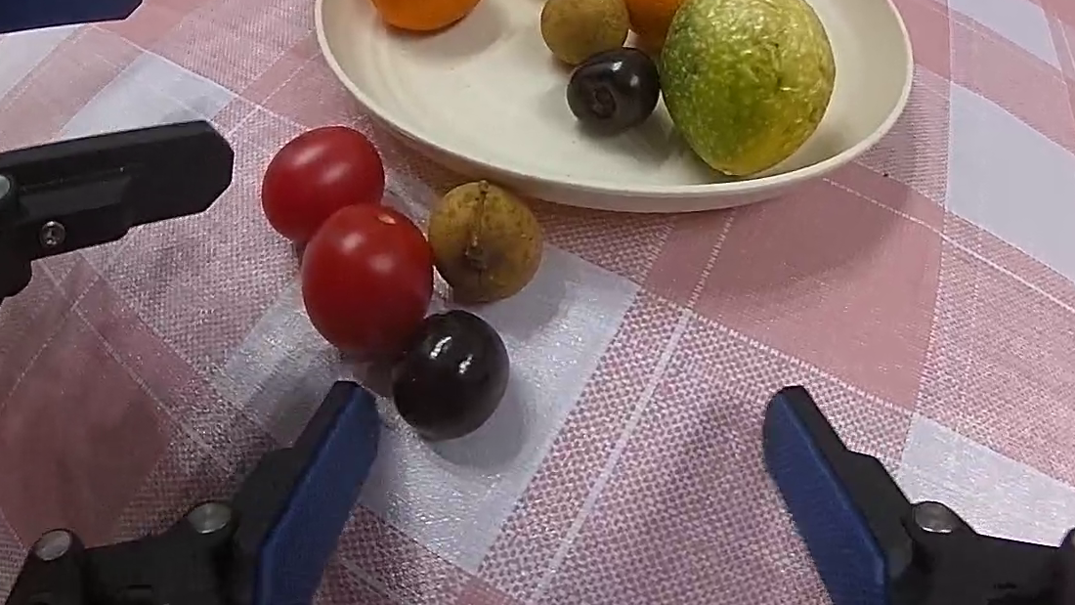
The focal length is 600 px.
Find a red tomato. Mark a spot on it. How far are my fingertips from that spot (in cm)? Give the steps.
Where the fingertips would meet: at (574, 411), depth: about 12.9 cm
Red tomato: at (365, 261), depth: about 11.4 cm
Forward = object depth - fingertip depth = 11.4 - 12.9 = -1.5 cm
Right of the fingertips: about -4.1 cm
Down from the fingertips: about -3.4 cm
Distance = sqrt(forward^2 + right^2 + down^2) = sqrt((-1.5)^2 + (-4.1)^2 + (-3.4)^2) = 5.5 cm
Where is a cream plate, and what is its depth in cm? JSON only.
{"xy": [474, 94], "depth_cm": 17.6}
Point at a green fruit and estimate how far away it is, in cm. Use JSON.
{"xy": [746, 54], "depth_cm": 13.1}
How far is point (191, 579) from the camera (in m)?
0.056
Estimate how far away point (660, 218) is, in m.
0.157
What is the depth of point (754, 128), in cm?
13.7
